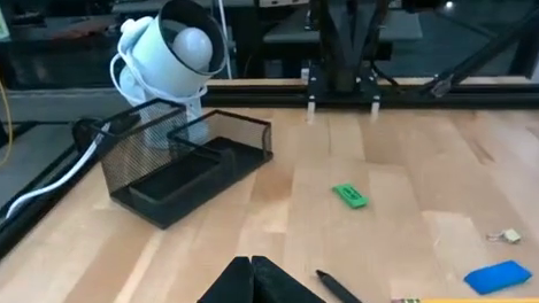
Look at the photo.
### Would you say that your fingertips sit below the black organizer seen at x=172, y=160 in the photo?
Yes.

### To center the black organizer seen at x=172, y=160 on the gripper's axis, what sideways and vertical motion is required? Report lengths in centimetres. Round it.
It's 7 cm to the left and 5 cm down in the gripper's frame.

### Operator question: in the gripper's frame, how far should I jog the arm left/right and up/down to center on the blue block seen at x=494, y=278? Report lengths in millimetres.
The alignment correction needed for the blue block seen at x=494, y=278 in the gripper's frame is 226 mm to the right and 107 mm down.

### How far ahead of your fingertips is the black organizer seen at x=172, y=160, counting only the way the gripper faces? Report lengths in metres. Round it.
About 0.39 m, forward only.

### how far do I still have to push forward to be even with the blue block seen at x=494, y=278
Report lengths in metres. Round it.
That'd be 0.18 m.

